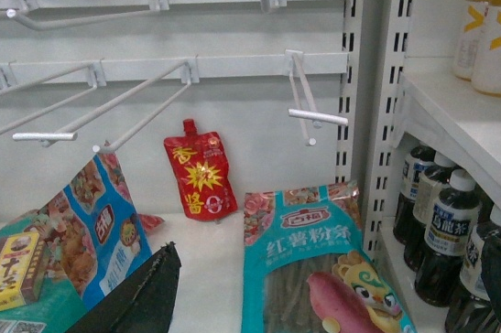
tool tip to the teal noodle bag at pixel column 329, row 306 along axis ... 209 mm
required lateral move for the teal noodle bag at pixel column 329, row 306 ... Right
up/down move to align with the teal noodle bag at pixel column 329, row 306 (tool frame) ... Down 269 mm
